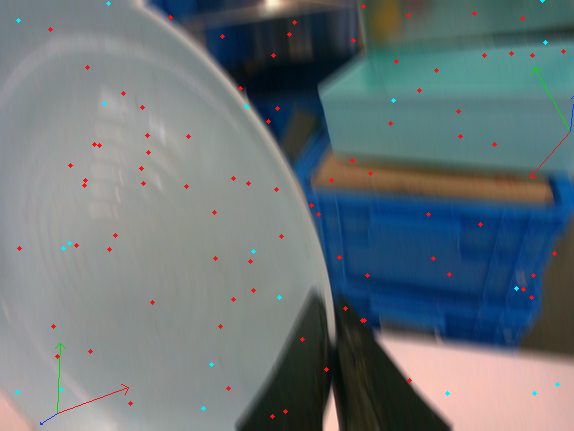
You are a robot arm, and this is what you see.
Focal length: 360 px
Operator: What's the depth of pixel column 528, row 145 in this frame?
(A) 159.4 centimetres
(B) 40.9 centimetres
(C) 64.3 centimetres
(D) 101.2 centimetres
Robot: (B) 40.9 centimetres
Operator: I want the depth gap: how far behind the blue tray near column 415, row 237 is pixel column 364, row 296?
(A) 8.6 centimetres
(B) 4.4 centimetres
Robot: (A) 8.6 centimetres
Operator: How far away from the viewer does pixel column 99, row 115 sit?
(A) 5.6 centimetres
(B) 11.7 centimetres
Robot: (B) 11.7 centimetres
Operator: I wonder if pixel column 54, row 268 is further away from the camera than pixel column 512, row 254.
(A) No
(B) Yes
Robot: (A) No
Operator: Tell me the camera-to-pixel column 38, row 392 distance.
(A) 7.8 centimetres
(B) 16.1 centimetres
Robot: (B) 16.1 centimetres
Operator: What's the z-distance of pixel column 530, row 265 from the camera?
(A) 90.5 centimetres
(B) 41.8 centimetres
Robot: (B) 41.8 centimetres
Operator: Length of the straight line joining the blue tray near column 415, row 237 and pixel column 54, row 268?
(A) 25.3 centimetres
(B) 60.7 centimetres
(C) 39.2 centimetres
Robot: (C) 39.2 centimetres
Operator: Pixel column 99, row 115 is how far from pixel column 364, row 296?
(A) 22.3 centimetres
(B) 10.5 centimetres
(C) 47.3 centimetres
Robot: (C) 47.3 centimetres
